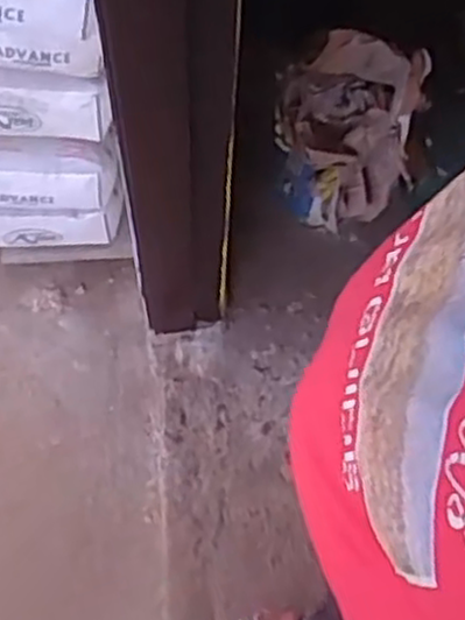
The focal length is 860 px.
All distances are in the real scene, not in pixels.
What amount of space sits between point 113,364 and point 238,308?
24.8 cm

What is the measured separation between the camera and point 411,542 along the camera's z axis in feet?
0.965

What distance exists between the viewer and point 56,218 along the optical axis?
139.3cm

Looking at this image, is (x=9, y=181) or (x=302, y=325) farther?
(x=302, y=325)

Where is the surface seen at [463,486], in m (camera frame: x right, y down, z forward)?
(0.069, 0.053, 0.262)

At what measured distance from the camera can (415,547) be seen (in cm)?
29.1

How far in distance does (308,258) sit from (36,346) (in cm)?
51.1

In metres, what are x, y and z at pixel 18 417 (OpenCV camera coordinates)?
(-0.378, 0.189, 1.524)

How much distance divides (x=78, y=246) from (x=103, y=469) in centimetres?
38.7

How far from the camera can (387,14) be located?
207.6 cm

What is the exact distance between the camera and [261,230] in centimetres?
155.3

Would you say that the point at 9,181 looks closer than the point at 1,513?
Yes

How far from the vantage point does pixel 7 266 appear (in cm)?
157.8

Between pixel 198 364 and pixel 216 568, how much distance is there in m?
0.333

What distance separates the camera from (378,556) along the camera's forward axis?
0.358 meters

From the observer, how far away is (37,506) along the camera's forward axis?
148.3cm

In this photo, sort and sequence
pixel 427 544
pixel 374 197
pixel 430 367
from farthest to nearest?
pixel 374 197 → pixel 430 367 → pixel 427 544

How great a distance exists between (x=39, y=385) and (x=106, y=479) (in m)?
0.207

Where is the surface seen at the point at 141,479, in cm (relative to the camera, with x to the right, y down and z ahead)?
(-15.6, 29.0, 149.4)

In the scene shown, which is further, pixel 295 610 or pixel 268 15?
pixel 268 15

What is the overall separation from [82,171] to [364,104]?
1.477 feet

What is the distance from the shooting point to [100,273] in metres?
1.581

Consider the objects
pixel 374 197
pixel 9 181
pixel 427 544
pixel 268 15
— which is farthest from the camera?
pixel 268 15
